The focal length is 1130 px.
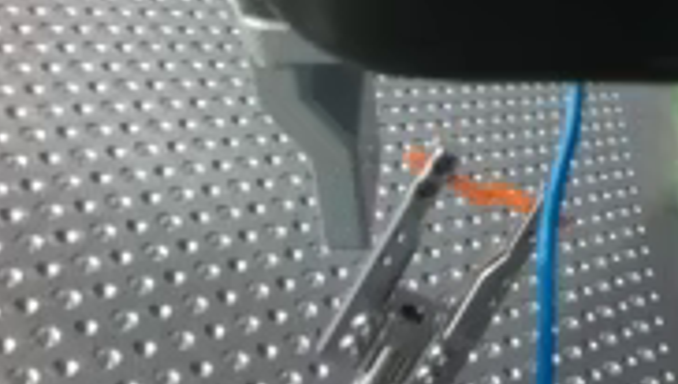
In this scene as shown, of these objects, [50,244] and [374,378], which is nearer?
[374,378]

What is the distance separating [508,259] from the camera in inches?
9.62

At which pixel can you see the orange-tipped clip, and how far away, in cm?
[407,329], 25.8 cm

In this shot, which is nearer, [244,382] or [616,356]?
[244,382]

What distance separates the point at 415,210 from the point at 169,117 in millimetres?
286

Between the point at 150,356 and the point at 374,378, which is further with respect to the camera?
the point at 150,356

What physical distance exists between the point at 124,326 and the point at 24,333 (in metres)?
0.035

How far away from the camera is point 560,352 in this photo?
486mm

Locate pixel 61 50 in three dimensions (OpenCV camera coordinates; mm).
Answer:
(-122, -63, 522)

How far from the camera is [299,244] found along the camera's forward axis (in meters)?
0.474

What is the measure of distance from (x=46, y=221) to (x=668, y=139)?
43.5 cm

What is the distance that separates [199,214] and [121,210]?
3.2cm

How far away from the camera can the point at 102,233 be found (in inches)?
17.22

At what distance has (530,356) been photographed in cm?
47.6

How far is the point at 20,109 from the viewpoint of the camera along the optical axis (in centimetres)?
47.4

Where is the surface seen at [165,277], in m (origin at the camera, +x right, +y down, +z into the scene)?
(-0.063, 0.031, 0.430)

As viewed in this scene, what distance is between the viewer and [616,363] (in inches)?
19.55

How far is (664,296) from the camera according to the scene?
56.1cm
